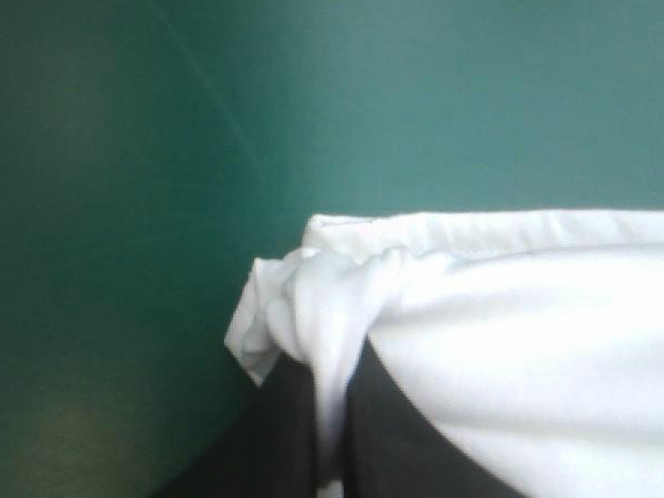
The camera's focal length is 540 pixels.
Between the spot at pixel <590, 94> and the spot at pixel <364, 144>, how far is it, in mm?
approximately 78 mm
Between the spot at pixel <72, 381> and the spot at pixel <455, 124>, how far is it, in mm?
approximately 143 mm
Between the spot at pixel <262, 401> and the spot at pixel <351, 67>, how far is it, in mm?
approximately 130 mm
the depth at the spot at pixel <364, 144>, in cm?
approximately 17.7 cm
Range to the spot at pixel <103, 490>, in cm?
approximately 15.7 cm
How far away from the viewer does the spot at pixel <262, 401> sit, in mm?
approximately 87 mm
